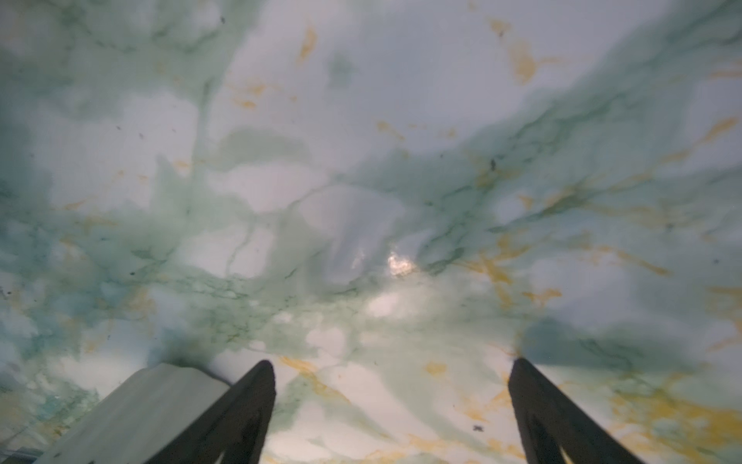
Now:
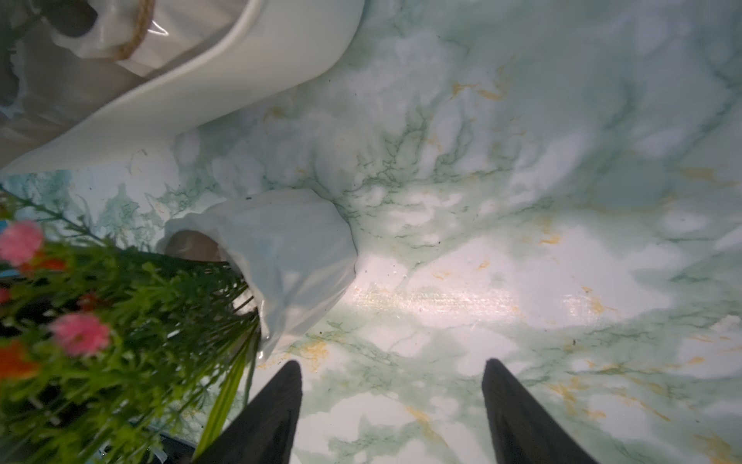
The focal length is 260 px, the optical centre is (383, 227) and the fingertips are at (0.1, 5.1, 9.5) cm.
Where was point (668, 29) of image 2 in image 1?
out of view
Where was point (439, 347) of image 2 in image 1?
[289, 249]
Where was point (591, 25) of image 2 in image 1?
out of view
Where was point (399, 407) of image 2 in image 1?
[271, 360]
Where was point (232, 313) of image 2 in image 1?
out of view
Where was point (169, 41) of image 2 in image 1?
out of view
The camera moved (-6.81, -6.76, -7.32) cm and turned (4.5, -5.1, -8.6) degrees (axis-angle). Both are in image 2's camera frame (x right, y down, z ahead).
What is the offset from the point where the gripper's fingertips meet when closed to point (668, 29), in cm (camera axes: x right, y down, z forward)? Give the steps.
In image 1: out of view, so can't triangulate
Depth by eye ≈ 10.8 cm
Right of the camera ≈ 11.9 cm
Down from the camera ≈ -7.7 cm
From the fingertips = (right, down, depth) - fingertips = (11.9, -7.7, 10.8) - (0.1, 5.1, 9.5) = (11.8, -12.8, 1.3) cm
Is that point where the fingertips would close? no
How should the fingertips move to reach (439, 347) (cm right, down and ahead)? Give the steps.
In image 1: (289, 249)
Lens distortion: small
Corrected for the turn = (289, 249) rotated by (-4.5, 5.1, 8.6) degrees = (310, 256)
Shift in x = 310 - 439 = -129 px
Pixels from centre = 310 - 383 = -73 px
Depth = (focal length · move right - pixels from centre · move ahead) / shift = (260 · (-6.81) - (-73) · (-7.32)) / (-129) = (-1770.6 - 534.36) / (-129) = -2304.96 / (-129) = 17.9 cm
Right of the camera ≈ 3.8 cm
Down from the camera ≈ 7.6 cm
From the fingertips = (right, down, depth) - fingertips = (3.8, 7.6, 17.9) - (0.1, 5.1, 9.5) = (3.7, 2.5, 8.4) cm
Is that point where the fingertips would close? no
